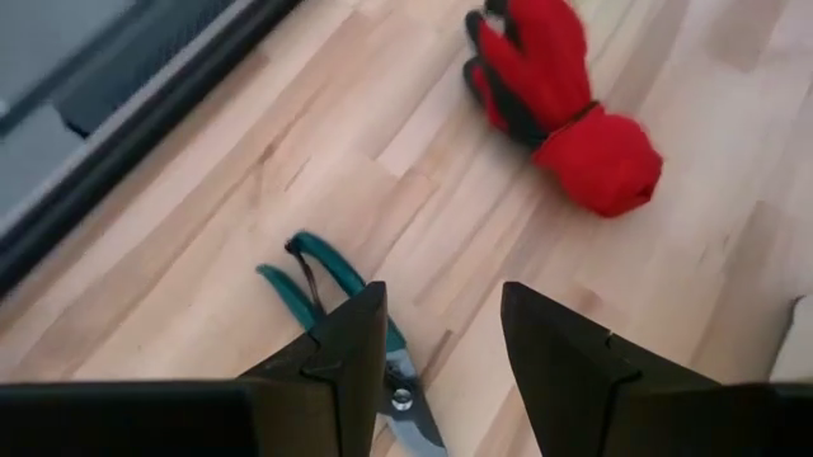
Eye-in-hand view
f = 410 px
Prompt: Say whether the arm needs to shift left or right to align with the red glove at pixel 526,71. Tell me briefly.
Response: right

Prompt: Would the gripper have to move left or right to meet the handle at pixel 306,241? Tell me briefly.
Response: Going by the photo, left.

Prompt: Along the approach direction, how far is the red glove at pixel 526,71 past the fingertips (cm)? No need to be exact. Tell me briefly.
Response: Looks like 19 centimetres.

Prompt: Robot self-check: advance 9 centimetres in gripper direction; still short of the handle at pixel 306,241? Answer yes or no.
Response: Yes.

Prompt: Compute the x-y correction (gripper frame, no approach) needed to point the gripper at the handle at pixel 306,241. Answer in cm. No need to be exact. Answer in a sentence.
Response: Move 8 centimetres left and 4 centimetres down.

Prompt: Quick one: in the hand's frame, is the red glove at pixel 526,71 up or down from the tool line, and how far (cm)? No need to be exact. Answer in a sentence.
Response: Offset is 6 centimetres up.

